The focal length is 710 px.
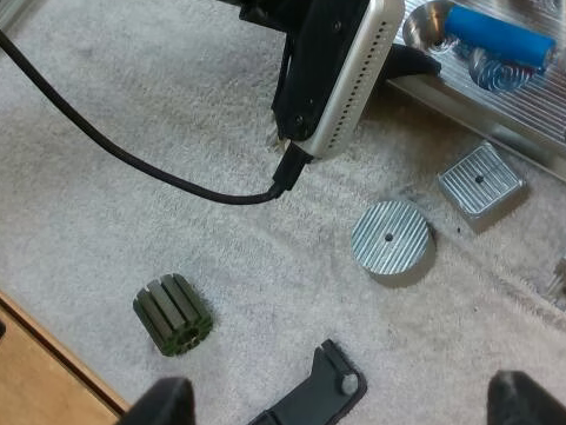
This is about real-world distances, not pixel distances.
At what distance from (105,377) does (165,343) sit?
7.3cm

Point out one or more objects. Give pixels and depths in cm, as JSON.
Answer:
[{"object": "silver round disc", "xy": [393, 240], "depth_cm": 44.5}, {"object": "black bracket", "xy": [300, 417], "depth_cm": 44.0}, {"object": "square metal block", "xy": [484, 183], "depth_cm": 43.8}]

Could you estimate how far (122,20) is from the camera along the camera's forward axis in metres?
0.639

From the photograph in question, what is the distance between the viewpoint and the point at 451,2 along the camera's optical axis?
45.8cm

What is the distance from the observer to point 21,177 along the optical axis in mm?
613

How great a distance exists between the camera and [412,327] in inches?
17.69

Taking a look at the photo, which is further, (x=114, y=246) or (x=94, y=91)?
(x=94, y=91)

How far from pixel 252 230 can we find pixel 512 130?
7.64 inches

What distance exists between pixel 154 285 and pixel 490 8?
281mm

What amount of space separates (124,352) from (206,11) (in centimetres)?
28.9

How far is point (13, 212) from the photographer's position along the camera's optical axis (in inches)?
23.67

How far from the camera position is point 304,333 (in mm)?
473

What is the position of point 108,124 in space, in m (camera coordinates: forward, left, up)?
(0.601, 0.144, 0.073)

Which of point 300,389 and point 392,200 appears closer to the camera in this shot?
point 300,389

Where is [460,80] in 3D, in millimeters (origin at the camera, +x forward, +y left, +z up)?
(437, -108, 81)

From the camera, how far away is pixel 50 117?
627mm

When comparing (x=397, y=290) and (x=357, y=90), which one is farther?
(x=397, y=290)

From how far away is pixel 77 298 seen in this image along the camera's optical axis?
54.8 centimetres
